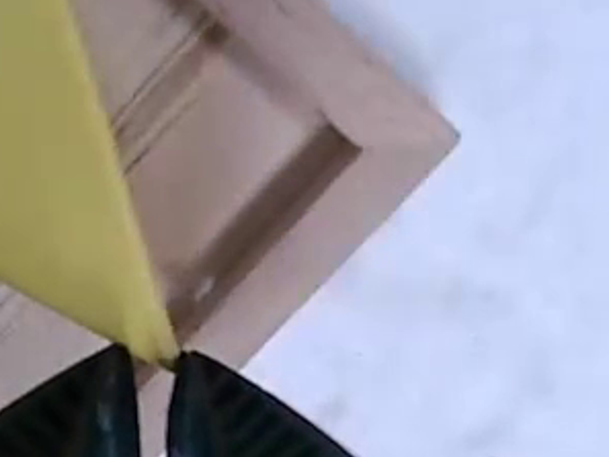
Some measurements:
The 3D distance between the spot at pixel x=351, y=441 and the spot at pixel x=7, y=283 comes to 6.1cm.
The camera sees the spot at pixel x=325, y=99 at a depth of 13.6cm.
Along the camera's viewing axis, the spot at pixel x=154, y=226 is 14.2cm out.
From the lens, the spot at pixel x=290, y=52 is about 13.4cm away.
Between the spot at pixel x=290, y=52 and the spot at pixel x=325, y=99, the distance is 0.9cm.
